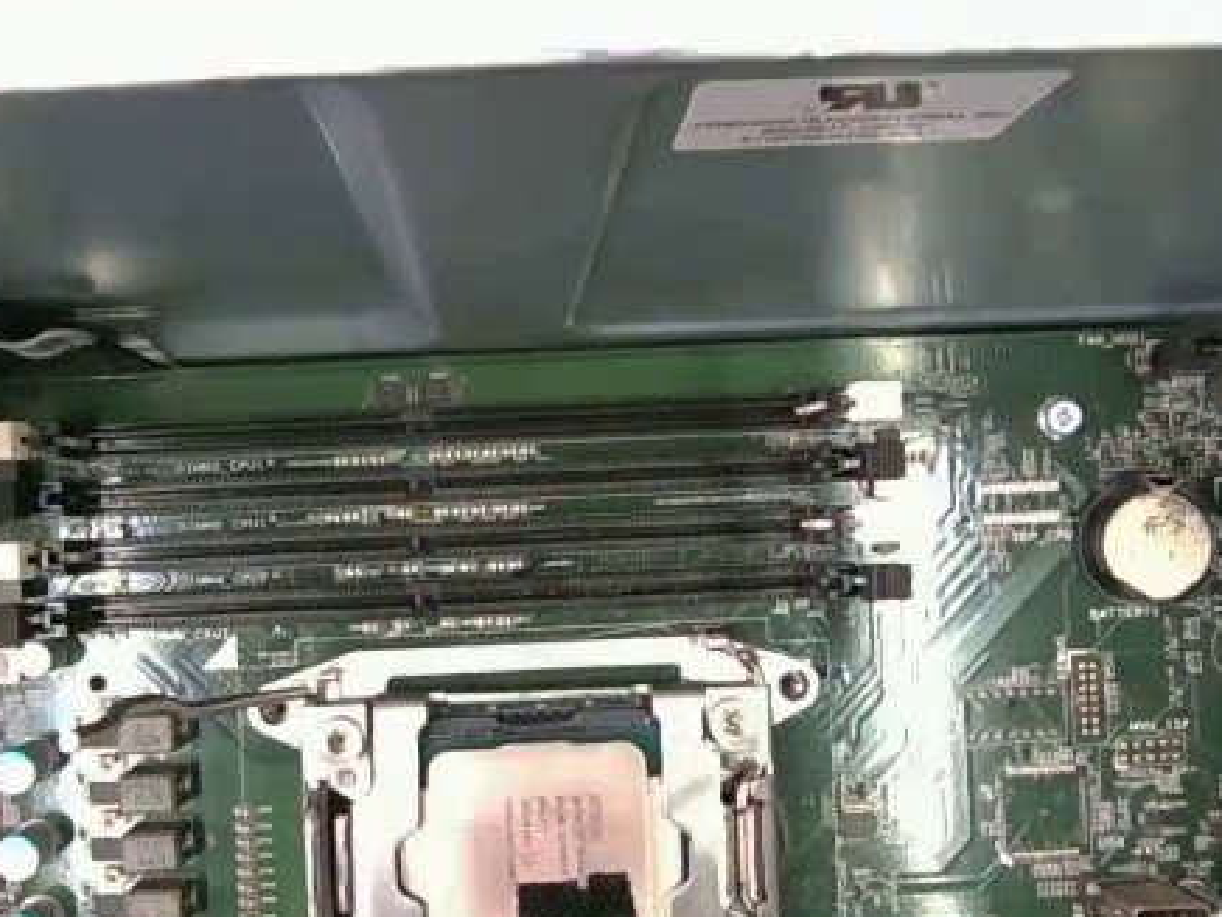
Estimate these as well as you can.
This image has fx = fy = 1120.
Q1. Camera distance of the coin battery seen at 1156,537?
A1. Approx. 19.8cm.

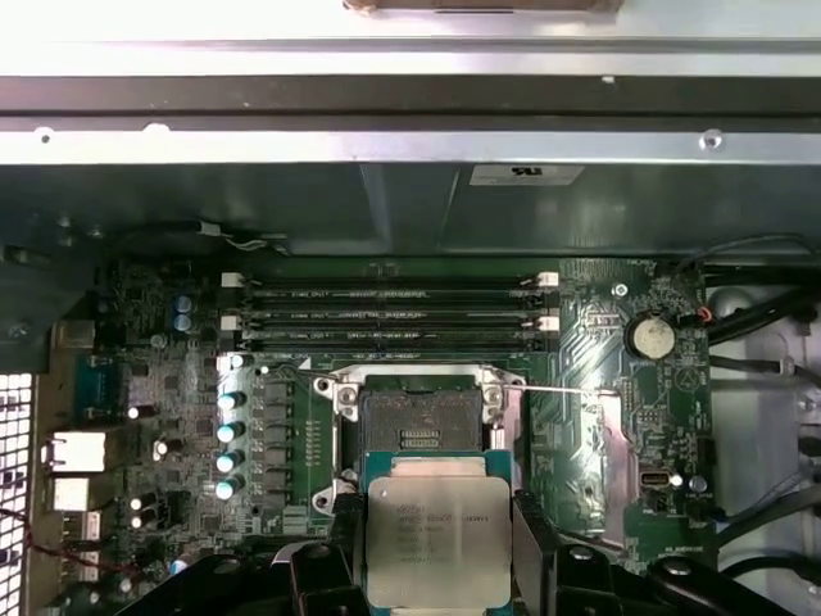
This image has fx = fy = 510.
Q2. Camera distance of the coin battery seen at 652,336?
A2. Approx. 24.5cm.

